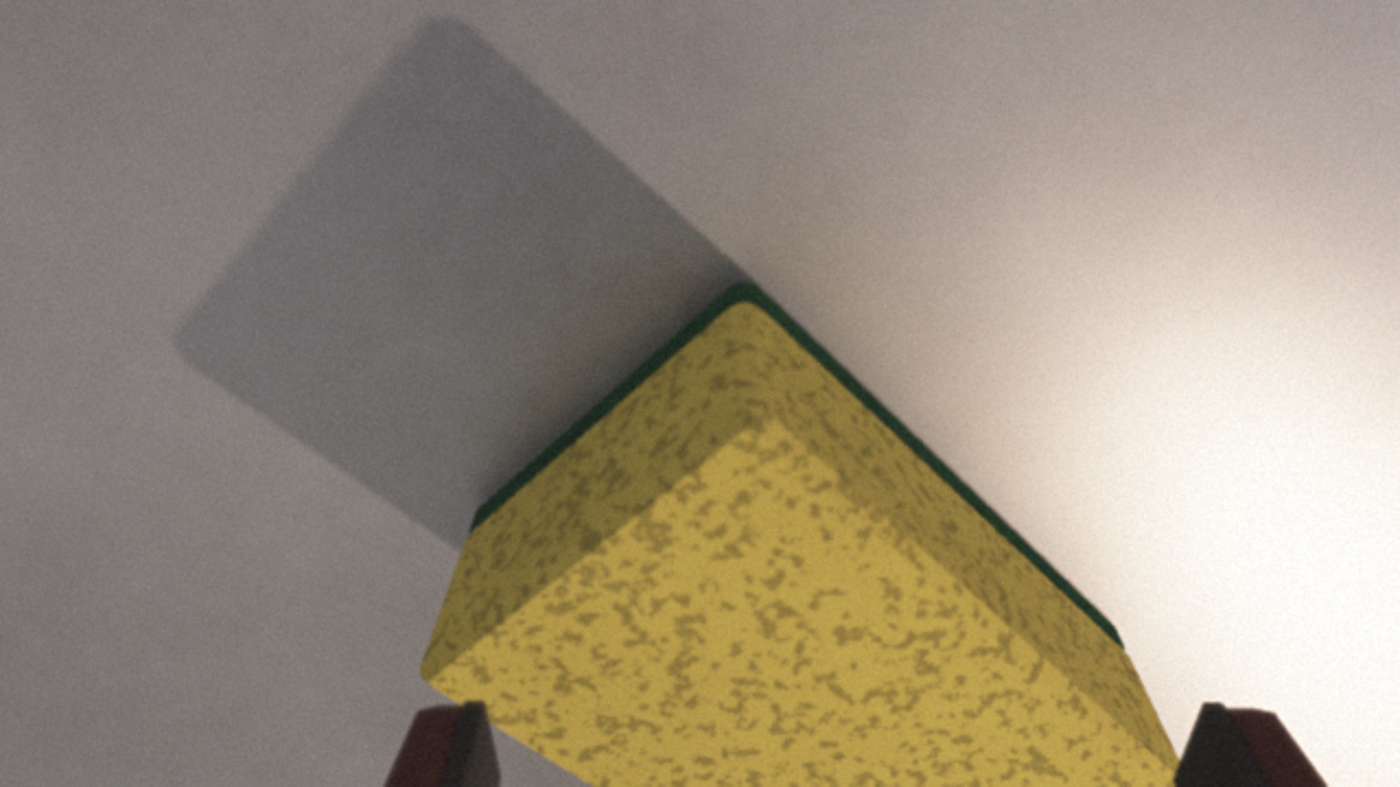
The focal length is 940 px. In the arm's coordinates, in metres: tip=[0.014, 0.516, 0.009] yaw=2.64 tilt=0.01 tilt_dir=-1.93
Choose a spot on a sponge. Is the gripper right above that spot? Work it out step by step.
Sponge: pixel (777, 595)
Going straight down, the gripper lands at: (810, 530)
Error right in the picture ~ -0.004 m
Error up in the picture ~ -0.011 m
Picture right, in the arm's axes = (cos(yaw), sin(yaw)) = (cos(2.64), sin(2.64)) = (-0.877, 0.481)
Picture up, in the arm's axes = (-sin(yaw), cos(yaw)) = (-0.481, -0.877)
Move = error right * picture right + error up * picture up = -0.004 * (-0.877, 0.481) + (-0.011) * (-0.481, -0.877) = (0.009, 0.008) m
Target = tip + move = (0.014, 0.516) + (0.009, 0.008) = (0.023, 0.524) m
Length of the move = sqrt(0.009**2 + 0.008**2) = 0.012 m
Lined up (within 0.02 m)? 0.012 < 0.02, so yes
